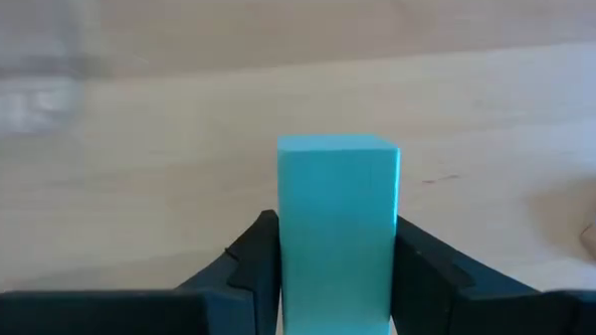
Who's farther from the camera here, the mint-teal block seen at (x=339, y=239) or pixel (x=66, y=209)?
pixel (x=66, y=209)
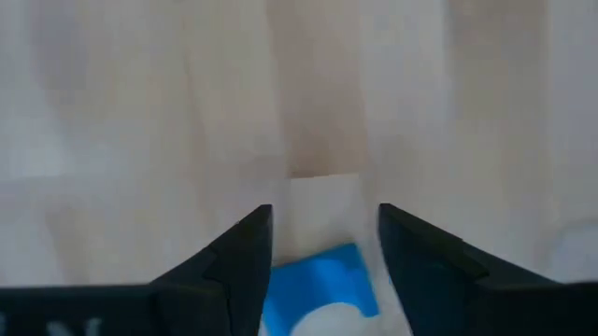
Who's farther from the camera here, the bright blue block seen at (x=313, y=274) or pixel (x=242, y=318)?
bright blue block seen at (x=313, y=274)
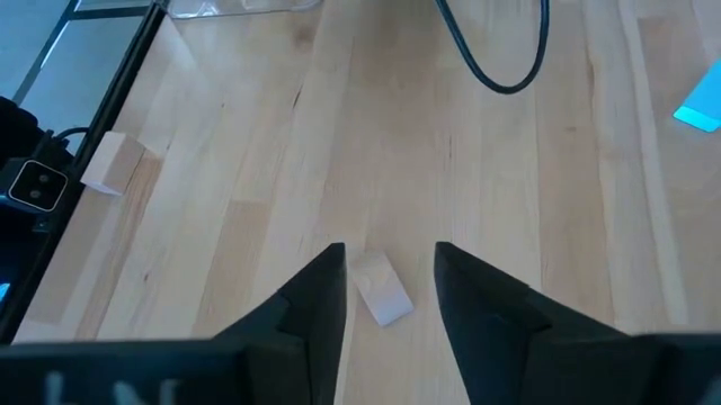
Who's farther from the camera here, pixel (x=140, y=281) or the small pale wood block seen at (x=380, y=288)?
pixel (x=140, y=281)
